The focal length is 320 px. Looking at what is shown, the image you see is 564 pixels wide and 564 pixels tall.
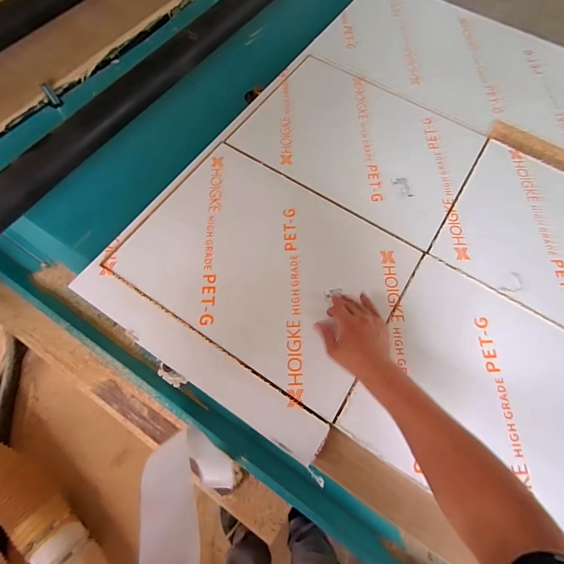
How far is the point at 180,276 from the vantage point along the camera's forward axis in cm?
56.1

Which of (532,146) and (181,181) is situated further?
(532,146)

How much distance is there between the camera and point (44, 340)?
3.058ft

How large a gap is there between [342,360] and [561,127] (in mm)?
754

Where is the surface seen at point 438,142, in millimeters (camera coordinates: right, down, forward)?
(342, -305, 691)

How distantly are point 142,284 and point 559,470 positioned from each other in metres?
0.778

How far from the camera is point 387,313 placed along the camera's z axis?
551 millimetres

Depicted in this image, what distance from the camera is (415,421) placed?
38.8 centimetres

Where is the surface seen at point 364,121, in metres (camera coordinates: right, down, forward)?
(0.186, -0.362, 0.712)

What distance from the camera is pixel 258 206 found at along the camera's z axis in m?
0.624

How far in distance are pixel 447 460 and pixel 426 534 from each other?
18.3 cm

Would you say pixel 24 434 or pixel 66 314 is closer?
pixel 66 314

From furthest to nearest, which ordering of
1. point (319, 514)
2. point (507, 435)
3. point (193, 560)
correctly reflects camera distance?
point (319, 514)
point (507, 435)
point (193, 560)

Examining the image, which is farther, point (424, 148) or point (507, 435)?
point (424, 148)

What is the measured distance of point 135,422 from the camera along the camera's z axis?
853 millimetres

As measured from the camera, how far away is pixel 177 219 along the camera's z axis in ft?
1.975

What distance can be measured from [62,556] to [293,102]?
146.4 centimetres

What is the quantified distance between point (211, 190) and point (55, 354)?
720mm

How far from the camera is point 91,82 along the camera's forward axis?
80.3 centimetres

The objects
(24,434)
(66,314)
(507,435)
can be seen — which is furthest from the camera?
(24,434)

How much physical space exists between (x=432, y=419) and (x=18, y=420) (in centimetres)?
149.0

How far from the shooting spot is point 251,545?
3.154 ft

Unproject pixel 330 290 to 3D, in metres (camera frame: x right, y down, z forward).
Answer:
(0.085, 0.016, 0.559)
